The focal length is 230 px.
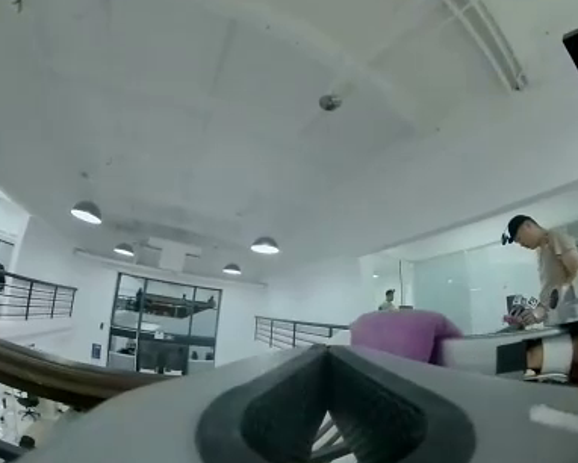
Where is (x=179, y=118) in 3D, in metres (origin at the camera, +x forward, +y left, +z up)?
(3.071, 1.639, 1.637)

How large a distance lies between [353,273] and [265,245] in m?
1.67

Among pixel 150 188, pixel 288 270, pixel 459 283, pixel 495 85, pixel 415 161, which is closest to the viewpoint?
pixel 495 85

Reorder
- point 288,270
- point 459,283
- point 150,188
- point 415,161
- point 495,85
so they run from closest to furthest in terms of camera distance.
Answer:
1. point 495,85
2. point 415,161
3. point 459,283
4. point 150,188
5. point 288,270

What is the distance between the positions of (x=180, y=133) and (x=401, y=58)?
3.21 metres

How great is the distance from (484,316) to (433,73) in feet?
12.52

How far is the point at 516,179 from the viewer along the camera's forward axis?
5.007 feet

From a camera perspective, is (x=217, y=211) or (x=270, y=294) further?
(x=270, y=294)

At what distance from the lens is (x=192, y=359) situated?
22.181 feet

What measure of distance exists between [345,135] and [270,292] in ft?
18.60

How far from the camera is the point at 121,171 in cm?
416.6

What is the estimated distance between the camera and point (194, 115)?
9.915ft

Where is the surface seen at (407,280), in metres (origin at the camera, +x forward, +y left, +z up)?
(4.434, -2.534, -1.072)

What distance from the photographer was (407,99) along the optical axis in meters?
2.26

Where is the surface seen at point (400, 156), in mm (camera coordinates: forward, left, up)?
(3016, -1610, 1119)

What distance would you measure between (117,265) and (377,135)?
7.67 metres

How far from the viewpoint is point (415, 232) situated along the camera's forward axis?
8.498 feet

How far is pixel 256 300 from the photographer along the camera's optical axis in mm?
7984

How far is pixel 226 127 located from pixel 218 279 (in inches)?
223.65

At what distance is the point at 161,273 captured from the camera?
6997 millimetres

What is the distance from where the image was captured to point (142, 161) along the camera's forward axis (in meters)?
3.90

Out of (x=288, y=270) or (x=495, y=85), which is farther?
(x=288, y=270)

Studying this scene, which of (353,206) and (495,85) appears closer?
(495,85)
